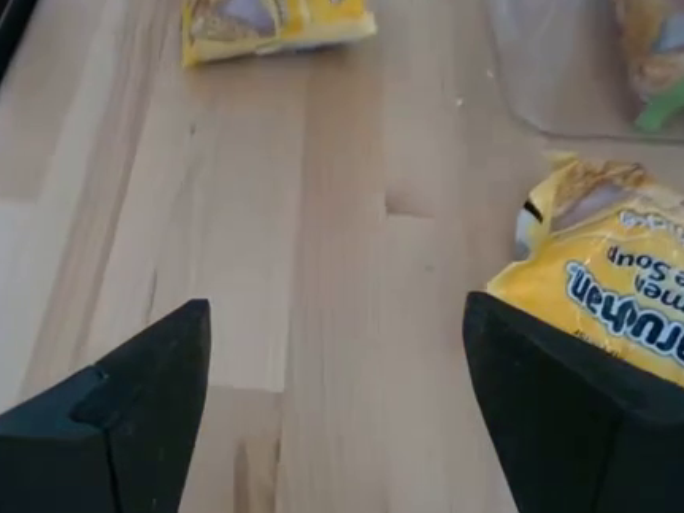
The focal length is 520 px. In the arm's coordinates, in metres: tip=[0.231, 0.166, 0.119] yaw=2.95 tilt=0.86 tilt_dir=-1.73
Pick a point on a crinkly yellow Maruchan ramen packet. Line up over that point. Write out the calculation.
Crinkly yellow Maruchan ramen packet: at (645, 272)
Where the gripper would land: (319, 422)
Offset right in the image ≈ 0.130 m
Offset up in the image ≈ 0.050 m
Image right, in the arm's axes = (cos(yaw), sin(yaw)) = (cos(2.95), sin(2.95)) = (-0.982, 0.190)
Image up, in the arm's axes = (-sin(yaw), cos(yaw)) = (-0.190, -0.982)
Move = offset right · image right + offset up · image up = 0.130 · (-0.982, 0.190) + 0.050 · (-0.190, -0.982) = (-0.137, -0.024) m
Goal = tip + move = (0.231, 0.166) + (-0.137, -0.024) = (0.094, 0.142) m
Length of the move = √((-0.137)² + (-0.024)²) = 0.139 m
Already lined up (within 0.02 m)? 0.139 ≥ 0.02, so no
